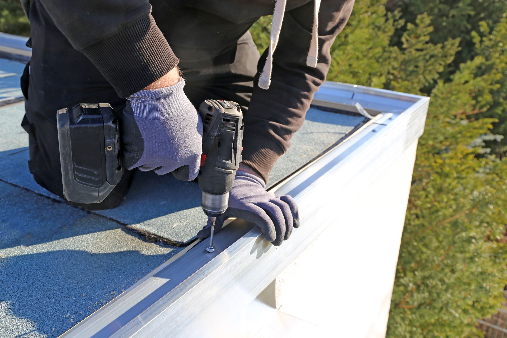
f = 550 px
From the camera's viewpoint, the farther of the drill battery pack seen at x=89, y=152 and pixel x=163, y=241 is pixel x=163, y=241.
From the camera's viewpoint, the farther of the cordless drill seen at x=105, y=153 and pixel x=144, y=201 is pixel x=144, y=201.
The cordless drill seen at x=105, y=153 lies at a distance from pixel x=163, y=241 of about 168 millimeters.
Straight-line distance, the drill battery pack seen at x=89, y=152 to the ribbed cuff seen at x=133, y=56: 125 millimeters.
